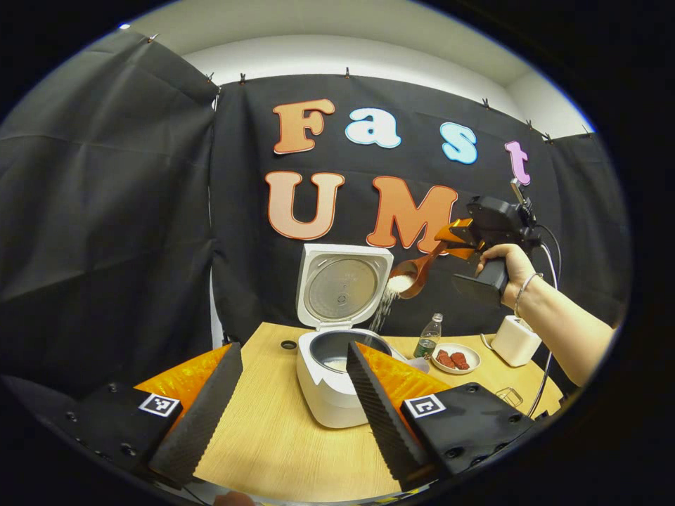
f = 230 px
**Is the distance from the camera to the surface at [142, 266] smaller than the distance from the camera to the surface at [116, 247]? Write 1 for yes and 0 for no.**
0

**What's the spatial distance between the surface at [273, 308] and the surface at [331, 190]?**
Approximately 0.653 m.

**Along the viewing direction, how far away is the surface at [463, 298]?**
That's 0.891 m.

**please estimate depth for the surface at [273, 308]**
That's 0.992 m.

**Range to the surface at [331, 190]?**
Estimated at 0.845 m.

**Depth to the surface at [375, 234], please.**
Maybe 0.866 m.

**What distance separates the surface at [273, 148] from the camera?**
The depth is 0.826 m.

